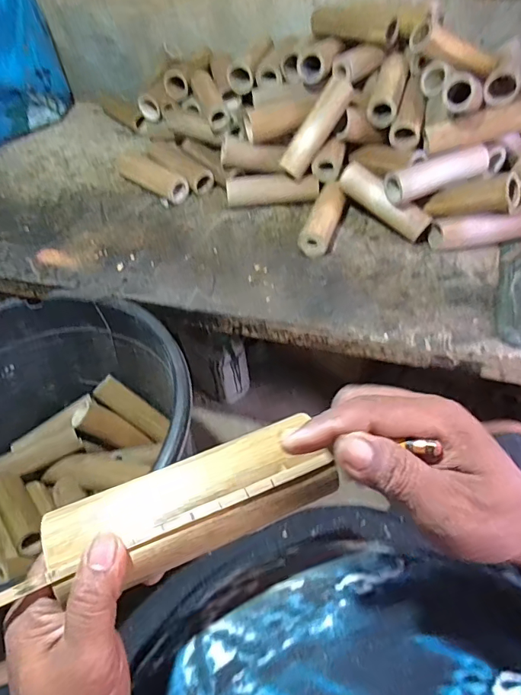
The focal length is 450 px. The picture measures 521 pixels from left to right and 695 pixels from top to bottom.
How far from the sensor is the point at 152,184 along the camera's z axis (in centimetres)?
93.5

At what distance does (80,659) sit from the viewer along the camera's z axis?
22.2 centimetres

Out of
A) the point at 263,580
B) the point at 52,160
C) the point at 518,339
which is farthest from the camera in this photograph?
the point at 52,160

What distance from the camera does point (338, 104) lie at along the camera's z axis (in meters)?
0.820

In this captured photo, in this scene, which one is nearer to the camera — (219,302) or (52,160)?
(219,302)

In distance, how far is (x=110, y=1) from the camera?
108.2 centimetres

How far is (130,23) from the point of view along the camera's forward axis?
3.629 feet

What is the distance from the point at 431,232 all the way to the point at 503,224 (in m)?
0.119

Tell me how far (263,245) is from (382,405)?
0.664 m

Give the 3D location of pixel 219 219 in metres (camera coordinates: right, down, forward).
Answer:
(-0.082, -0.256, 0.908)

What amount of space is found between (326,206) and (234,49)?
53.7 centimetres

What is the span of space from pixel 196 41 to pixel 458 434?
3.876 ft

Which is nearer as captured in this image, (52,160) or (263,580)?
(263,580)

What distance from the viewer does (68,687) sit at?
0.219 meters

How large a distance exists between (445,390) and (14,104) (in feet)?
4.155

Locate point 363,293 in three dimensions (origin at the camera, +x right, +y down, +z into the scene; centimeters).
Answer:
(17.1, -9.0, 74.7)

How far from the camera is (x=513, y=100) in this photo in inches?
29.68

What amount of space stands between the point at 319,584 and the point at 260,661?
60mm

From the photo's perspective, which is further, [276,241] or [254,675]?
[276,241]

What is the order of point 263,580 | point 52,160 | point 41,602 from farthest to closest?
point 52,160
point 263,580
point 41,602

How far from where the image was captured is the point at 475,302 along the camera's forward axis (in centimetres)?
72.4

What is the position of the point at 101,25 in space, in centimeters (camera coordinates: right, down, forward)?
(-39.6, -80.2, 112.5)

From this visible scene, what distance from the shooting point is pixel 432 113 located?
84.2 centimetres
